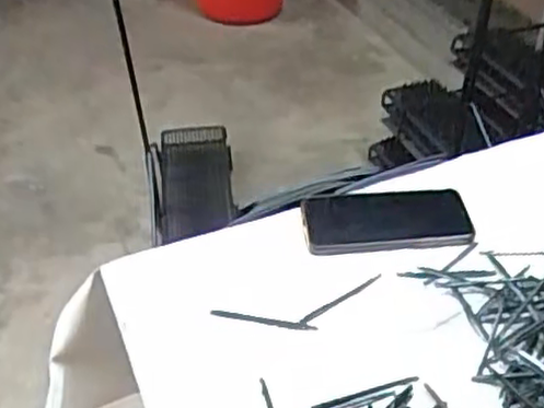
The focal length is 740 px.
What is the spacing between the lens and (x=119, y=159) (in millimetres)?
1877

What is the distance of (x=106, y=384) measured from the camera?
752 mm

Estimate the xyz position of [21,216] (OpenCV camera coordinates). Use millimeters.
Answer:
(-559, 29, 1795)

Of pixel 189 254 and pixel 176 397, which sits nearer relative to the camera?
pixel 176 397

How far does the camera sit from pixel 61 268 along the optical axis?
5.158ft

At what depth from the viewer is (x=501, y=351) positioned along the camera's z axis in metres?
0.590

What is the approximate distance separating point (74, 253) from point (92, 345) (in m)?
0.949

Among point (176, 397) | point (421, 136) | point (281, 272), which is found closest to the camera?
point (176, 397)

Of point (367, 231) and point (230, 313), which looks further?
point (367, 231)

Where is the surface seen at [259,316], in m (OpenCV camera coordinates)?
(-0.009, 0.095, 0.626)

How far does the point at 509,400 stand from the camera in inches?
21.68

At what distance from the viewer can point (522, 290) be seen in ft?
2.060

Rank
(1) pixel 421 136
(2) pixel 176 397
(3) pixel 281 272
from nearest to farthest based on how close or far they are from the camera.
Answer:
(2) pixel 176 397, (3) pixel 281 272, (1) pixel 421 136

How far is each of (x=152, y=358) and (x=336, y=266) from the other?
179mm

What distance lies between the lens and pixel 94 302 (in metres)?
0.704

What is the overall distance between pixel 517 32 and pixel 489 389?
1.235 m

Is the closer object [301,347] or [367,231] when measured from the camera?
[301,347]

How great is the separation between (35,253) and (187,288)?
1079 mm

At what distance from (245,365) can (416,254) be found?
199 millimetres

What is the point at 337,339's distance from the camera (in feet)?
1.971

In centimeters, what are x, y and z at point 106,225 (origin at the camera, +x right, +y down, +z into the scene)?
(-34.6, 4.9, 166.4)

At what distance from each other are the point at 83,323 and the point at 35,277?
885mm

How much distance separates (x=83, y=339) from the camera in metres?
0.730
